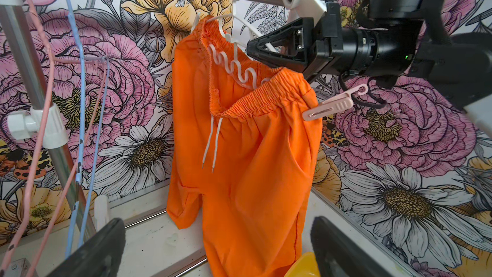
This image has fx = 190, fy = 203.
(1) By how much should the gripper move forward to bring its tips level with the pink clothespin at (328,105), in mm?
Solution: Approx. 152 millimetres.
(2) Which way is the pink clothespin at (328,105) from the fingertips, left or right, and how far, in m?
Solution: Right by 0.129 metres.
